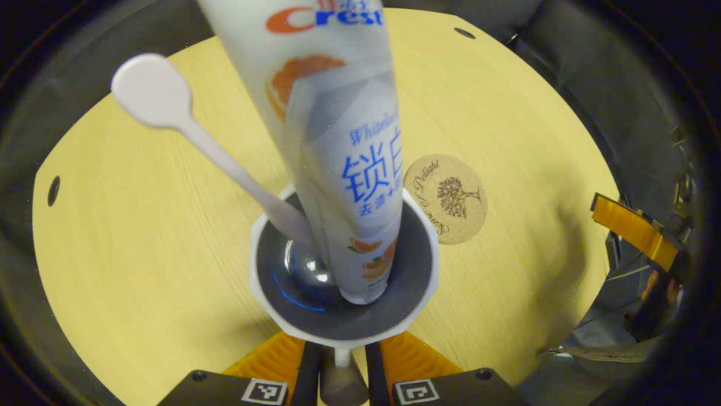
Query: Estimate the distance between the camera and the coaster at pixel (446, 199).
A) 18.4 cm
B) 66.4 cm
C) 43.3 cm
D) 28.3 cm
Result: A) 18.4 cm
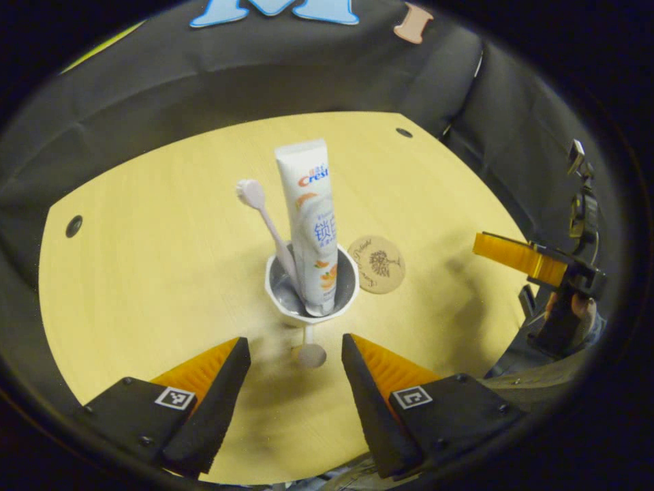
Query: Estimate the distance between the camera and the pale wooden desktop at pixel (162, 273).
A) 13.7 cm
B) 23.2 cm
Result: B) 23.2 cm
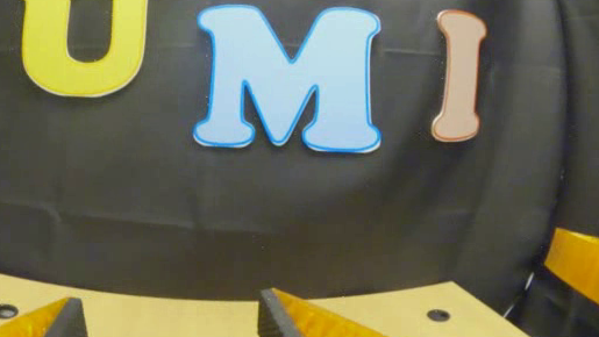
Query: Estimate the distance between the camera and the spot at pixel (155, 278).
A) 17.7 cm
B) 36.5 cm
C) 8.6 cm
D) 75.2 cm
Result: D) 75.2 cm
